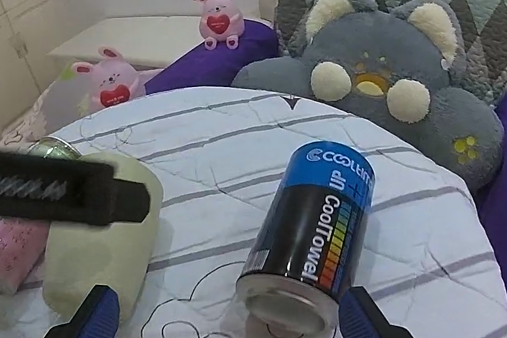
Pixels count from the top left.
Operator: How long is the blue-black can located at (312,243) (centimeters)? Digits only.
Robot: 13.0
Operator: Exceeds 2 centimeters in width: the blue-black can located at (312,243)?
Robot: Yes
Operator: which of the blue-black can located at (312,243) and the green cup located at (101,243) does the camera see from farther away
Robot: green cup
